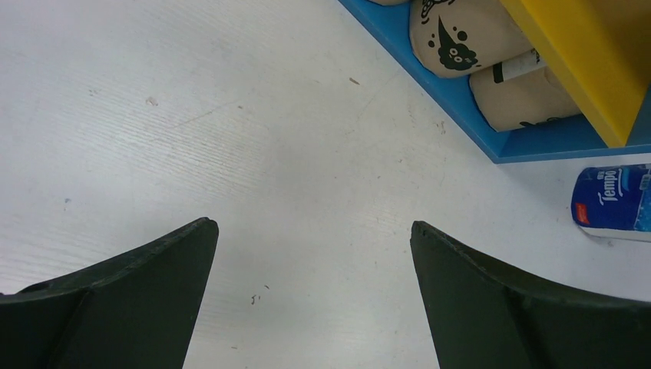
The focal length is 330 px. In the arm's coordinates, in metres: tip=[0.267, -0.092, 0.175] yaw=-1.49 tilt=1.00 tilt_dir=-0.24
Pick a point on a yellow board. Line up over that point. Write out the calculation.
Yellow board: pixel (589, 34)
Where the gripper would land: (239, 213)
Error right in the image: about 0.257 m
Error up in the image: about 0.152 m
Image right, in the arm's axes = (cos(yaw), sin(yaw)) = (cos(-1.49), sin(-1.49)) = (0.081, -0.997)
Image up, in the arm's axes = (-sin(yaw), cos(yaw)) = (0.997, 0.081)
Move = error right * image right + error up * image up = 0.257 * (0.081, -0.997) + 0.152 * (0.997, 0.081) = (0.172, -0.244) m
New position = tip + move = (0.267, -0.092) + (0.172, -0.244) = (0.439, -0.336) m
Length of the move = sqrt(0.172^2 + (-0.244)^2) = 0.299 m
Lined up to begin with (within 0.02 m)? 0.299 >= 0.02, so no
